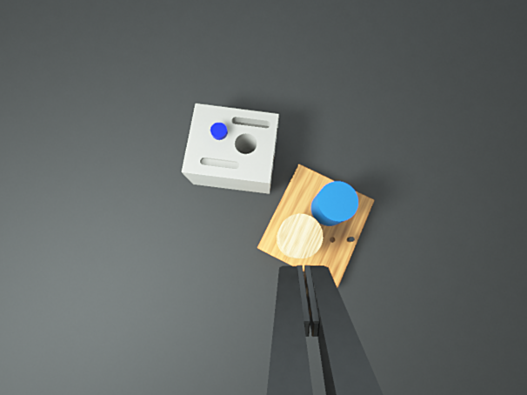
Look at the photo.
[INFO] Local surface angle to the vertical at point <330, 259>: 90 deg
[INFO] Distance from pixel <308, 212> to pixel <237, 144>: 0.10 m
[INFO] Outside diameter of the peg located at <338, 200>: 0.04 m
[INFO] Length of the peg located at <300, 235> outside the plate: 0.04 m
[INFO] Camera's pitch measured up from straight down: 13 deg
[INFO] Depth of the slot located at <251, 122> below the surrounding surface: 0.01 m
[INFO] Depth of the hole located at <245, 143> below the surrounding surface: 0.04 m
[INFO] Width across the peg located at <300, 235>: 0.04 m
